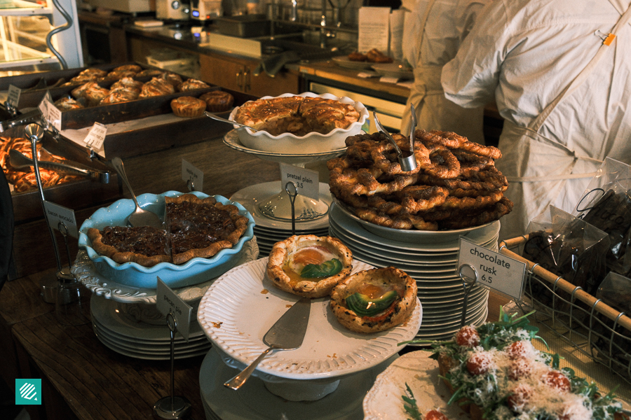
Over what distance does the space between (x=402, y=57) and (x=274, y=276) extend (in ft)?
9.17

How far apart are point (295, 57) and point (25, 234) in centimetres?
279

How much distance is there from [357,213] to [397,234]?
87 mm

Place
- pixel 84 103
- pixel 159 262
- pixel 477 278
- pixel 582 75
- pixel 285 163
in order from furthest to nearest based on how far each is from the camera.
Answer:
pixel 84 103 > pixel 582 75 > pixel 285 163 > pixel 159 262 > pixel 477 278

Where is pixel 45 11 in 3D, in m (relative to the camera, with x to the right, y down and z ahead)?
(-1.51, -1.11, 2.81)

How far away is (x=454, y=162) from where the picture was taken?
1.05 m

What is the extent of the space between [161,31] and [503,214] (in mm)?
4745

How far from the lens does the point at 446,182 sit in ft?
3.32

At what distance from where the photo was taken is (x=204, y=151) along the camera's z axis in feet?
6.27

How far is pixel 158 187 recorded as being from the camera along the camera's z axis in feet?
5.97

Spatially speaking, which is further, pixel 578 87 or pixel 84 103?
pixel 84 103

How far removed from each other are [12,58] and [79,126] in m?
1.38

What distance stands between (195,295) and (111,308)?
268 mm

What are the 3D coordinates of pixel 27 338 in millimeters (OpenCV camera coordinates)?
(-647, 289, 1130)

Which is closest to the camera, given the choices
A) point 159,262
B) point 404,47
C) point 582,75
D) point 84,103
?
point 159,262

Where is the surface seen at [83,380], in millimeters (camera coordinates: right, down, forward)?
(-467, 344, 1013)

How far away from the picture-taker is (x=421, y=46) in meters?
2.70

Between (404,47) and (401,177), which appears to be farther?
(404,47)

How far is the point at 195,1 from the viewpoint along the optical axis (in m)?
5.08

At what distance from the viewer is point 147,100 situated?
215 cm

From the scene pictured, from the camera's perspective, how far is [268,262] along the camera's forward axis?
956 millimetres

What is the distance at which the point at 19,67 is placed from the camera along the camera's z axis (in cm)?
286

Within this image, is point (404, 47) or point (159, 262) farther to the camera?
point (404, 47)
